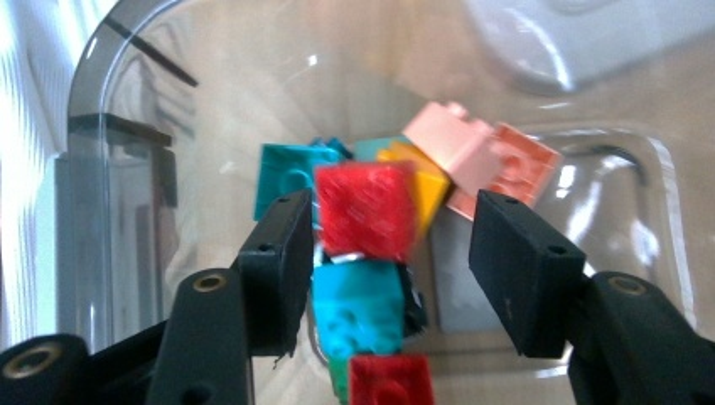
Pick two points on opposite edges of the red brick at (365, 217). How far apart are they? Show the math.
Actual span: about 3.4 cm
Edges: (364, 162), (367, 254)
Span in pixels = sqrt((367 - 364)^2 + (254 - 162)^2) = 92 px
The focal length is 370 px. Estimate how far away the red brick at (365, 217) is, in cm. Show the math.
Depth = focal length * actual span / span in pixels = 370 * 3.4 / 92 = 13.7 cm
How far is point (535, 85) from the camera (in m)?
0.198
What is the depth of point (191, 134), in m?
0.214
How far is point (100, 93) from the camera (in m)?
0.082
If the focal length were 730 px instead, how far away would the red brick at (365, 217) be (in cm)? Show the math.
Depth = focal length * actual span / span in pixels = 730 * 3.4 / 92 = 27.0 cm
